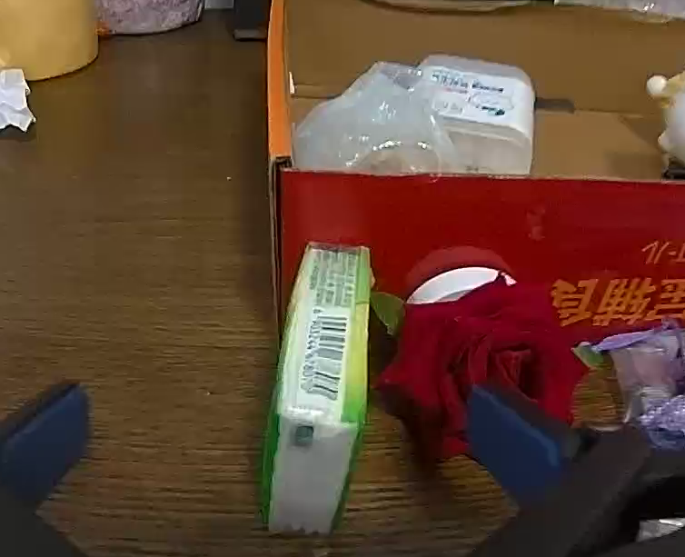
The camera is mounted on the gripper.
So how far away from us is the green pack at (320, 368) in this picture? 5.8in.
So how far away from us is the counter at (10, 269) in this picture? 9.8in.
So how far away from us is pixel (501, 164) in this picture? 11.4in.
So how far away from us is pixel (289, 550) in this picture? 6.5in.
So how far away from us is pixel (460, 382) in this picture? 7.0in.
